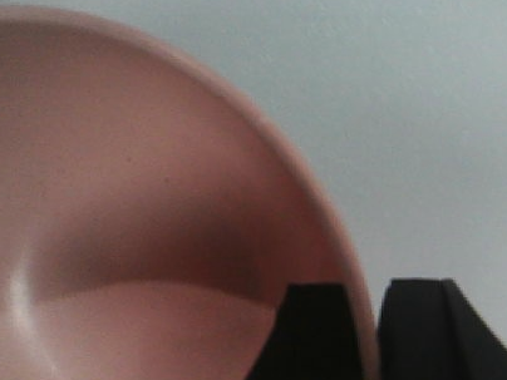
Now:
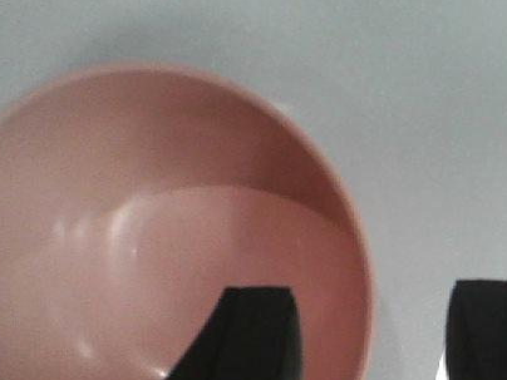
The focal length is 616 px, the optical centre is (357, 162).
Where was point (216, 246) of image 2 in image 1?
hidden
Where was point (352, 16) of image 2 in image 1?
[404, 138]
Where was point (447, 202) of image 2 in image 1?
[480, 290]
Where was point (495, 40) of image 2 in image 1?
out of view
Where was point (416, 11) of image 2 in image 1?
[454, 136]
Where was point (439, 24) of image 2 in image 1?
[473, 146]
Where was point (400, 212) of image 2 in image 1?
hidden
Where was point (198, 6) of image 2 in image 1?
[284, 127]
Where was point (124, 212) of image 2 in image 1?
hidden
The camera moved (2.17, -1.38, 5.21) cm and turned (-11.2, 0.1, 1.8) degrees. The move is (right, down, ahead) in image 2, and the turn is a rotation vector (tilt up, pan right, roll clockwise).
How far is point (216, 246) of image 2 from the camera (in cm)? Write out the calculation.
In image 1: hidden, so can't triangulate
Estimated depth ≈ 22.3 cm
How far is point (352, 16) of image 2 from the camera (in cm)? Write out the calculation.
In image 1: (404, 138)
Lens distortion: small
Corrected for the turn = (404, 138) rotated by (11.2, -0.1, -1.8) degrees = (401, 13)
Parallax in x = 401 − 352 = 49 px
Pixels from centre = 401 − 357 = 44 px
Depth = (focal length × move right − pixels from centre × move ahead) / parallax = (616 × 2.17 − 44 × 5.21) / 49 = (1336.72 − 229.24) / 49 = 1107.48 / 49 = 22.6 cm
